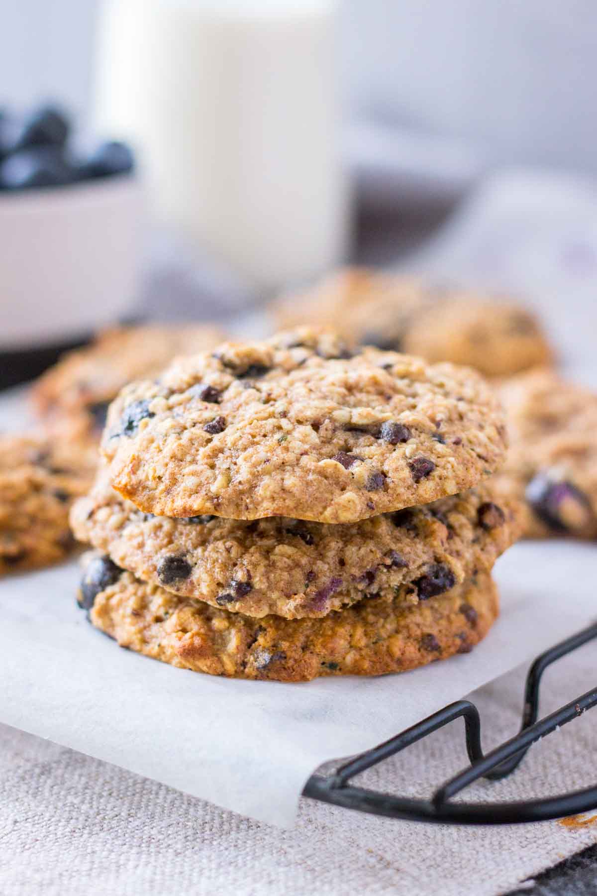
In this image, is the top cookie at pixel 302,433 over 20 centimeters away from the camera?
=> Yes.
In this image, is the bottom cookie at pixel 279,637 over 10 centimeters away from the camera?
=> Yes.
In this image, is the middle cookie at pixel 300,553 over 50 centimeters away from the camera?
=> No.
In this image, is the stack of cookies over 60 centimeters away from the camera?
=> No.
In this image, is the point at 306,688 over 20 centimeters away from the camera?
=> Yes.
